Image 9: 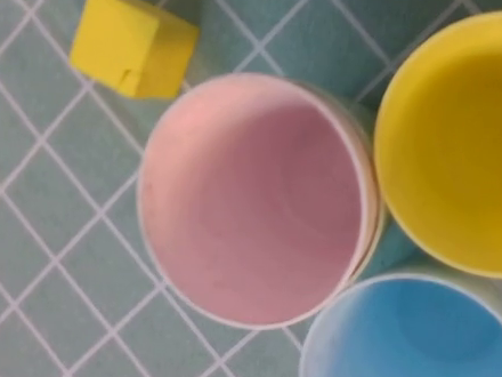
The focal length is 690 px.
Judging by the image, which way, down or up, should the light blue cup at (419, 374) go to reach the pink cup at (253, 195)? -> up
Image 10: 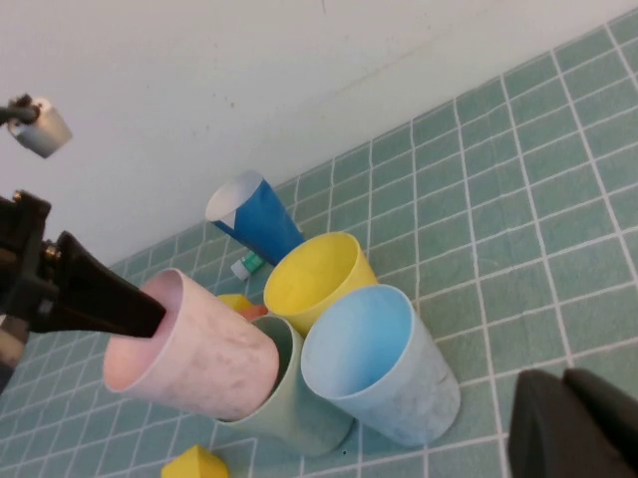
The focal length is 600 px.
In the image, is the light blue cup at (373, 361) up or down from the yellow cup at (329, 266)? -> down
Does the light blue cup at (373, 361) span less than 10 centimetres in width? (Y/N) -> Y
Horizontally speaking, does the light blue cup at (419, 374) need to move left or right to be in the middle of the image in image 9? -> left
